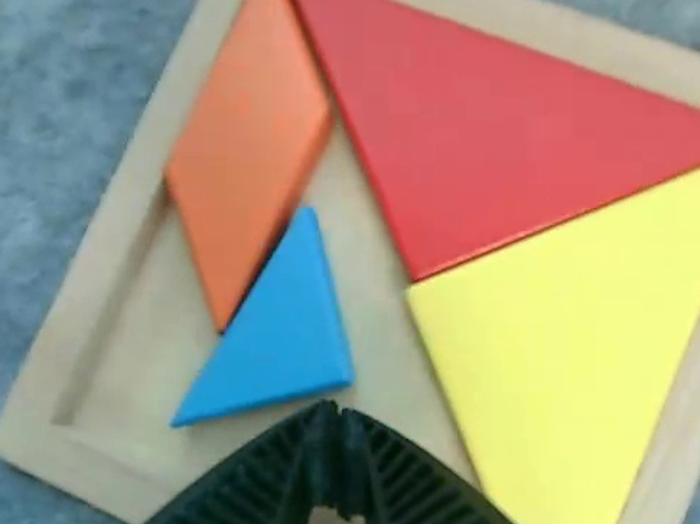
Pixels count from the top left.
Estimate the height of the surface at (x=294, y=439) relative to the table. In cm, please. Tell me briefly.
It's 1.6 cm up.

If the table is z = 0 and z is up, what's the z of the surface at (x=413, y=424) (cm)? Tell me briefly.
Its height is 0.0 cm.

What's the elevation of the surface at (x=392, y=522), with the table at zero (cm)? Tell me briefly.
It's 3.1 cm up.

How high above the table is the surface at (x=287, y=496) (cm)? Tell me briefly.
Its height is 2.9 cm.

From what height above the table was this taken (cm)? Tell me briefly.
It's 12.8 cm up.

